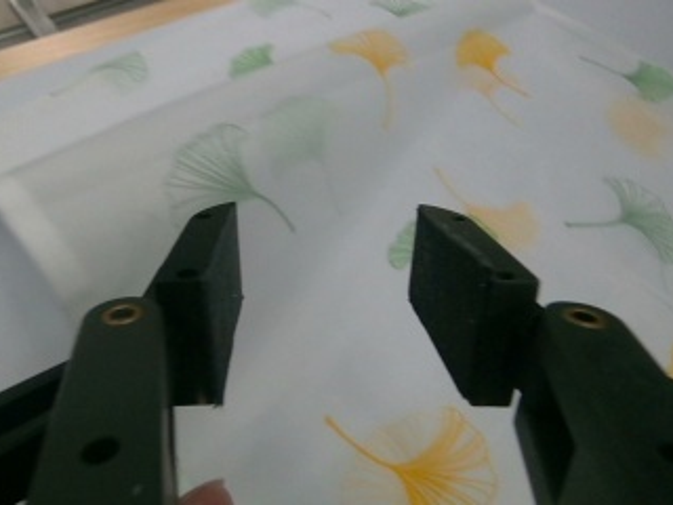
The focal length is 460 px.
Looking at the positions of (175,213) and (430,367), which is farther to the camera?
(175,213)

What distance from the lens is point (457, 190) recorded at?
0.242 m

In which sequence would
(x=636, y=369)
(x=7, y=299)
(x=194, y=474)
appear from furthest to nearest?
1. (x=7, y=299)
2. (x=194, y=474)
3. (x=636, y=369)

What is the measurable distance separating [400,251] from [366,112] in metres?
0.098

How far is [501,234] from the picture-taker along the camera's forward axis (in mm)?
228

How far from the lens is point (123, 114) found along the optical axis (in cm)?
24.1

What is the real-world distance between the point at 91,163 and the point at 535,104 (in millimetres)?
263

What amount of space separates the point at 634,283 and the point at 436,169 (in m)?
0.106

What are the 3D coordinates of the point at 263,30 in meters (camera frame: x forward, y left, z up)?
(0.307, 0.050, 0.152)

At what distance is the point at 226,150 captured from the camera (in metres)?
0.236

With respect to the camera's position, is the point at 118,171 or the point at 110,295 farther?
the point at 118,171

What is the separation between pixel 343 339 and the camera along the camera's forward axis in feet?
0.612

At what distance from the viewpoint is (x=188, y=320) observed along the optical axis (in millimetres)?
79

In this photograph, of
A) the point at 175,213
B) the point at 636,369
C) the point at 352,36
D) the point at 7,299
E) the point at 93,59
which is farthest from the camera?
the point at 352,36

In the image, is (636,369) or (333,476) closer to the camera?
(636,369)

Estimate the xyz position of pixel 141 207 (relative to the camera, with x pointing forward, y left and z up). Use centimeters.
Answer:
(20.8, 9.2, 2.1)

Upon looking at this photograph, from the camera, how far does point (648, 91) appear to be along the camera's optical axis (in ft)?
1.039

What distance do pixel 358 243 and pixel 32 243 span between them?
147 millimetres

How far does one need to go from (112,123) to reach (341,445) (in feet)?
0.656

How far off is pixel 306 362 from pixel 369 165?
0.115 metres

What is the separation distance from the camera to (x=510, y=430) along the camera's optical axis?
17.5 centimetres

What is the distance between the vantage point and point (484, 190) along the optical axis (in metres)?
0.244

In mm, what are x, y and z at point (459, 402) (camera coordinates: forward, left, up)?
(178, -46, -57)
